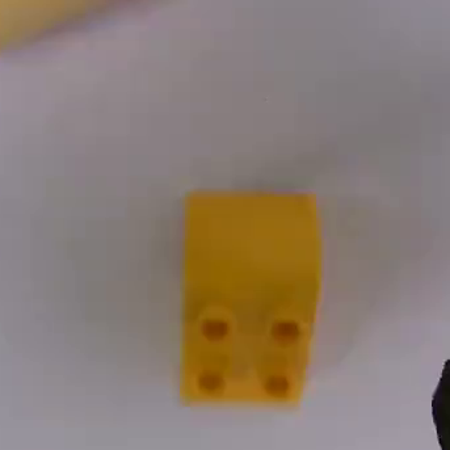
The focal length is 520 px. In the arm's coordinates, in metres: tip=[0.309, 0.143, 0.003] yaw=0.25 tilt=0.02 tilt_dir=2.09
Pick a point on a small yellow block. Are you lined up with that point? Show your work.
Small yellow block: pixel (252, 243)
Going straight down, the gripper lands at: (195, 310)
Gap right in the image ~ 0.013 m
Gap up in the image ~ 0.014 m
Image right, in the arm's axes = (cos(yaw), sin(yaw)) = (cos(0.25), sin(0.25)) = (0.969, 0.247)
Image up, in the arm's axes = (-sin(yaw), cos(yaw)) = (-0.247, 0.969)
Move = gap right * image right + gap up * image up = 0.013 * (0.969, 0.247) + 0.014 * (-0.247, 0.969) = (0.009, 0.017) m
New position = tip + move = (0.309, 0.143) + (0.009, 0.017) = (0.318, 0.160) m
Distance to move = sqrt(0.009**2 + 0.017**2) = 0.019 m
Lined up (within 0.02 m)? 0.019 < 0.02, so yes
